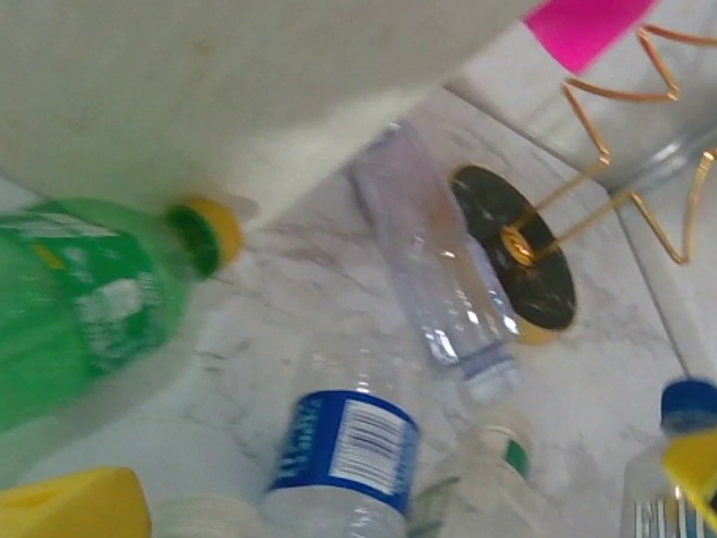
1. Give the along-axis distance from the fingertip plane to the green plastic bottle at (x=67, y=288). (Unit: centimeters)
Close to 8.6cm.
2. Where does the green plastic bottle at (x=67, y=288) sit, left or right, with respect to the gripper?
Hmm, left.
